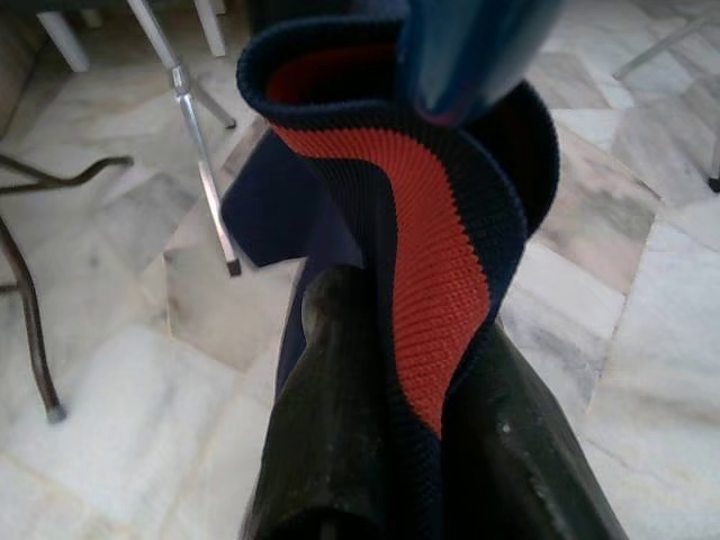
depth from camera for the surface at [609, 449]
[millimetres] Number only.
742

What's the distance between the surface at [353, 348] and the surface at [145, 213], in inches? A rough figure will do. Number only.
42

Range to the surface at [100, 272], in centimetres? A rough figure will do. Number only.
92

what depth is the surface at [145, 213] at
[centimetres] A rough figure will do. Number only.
100

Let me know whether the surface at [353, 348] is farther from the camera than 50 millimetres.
Yep

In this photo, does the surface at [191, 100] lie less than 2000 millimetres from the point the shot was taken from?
Yep

